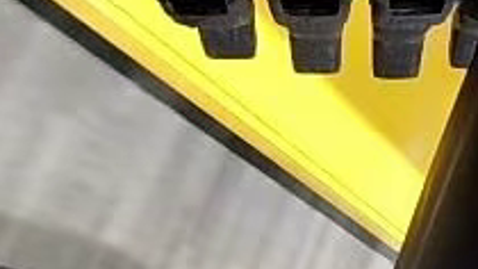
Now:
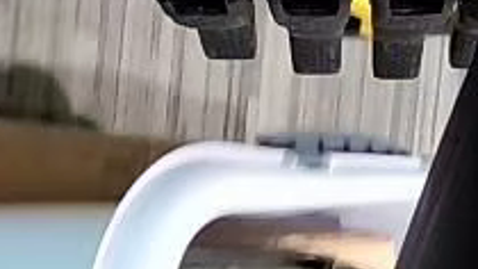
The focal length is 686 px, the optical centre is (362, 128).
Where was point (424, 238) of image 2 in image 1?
on the gripper
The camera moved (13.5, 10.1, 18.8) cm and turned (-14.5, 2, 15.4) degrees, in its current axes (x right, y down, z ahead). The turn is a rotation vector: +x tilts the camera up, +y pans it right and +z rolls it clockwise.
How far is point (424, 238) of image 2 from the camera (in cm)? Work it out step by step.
In image 1: it moves with the camera, so can't triangulate
Depth ≈ 7.6 cm
